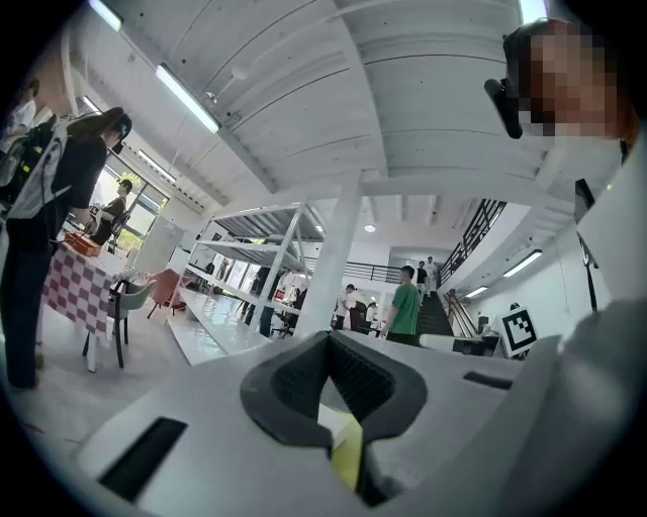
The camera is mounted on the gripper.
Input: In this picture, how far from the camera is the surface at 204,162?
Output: 2.41 m.
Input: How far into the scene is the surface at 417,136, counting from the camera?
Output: 1.25 m.
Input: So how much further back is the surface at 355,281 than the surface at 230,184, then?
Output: 4.50 m.
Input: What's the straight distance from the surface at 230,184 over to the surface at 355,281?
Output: 6.47 m.
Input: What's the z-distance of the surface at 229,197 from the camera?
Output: 3.49 m.
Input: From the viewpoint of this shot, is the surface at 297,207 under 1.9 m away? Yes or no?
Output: Yes.
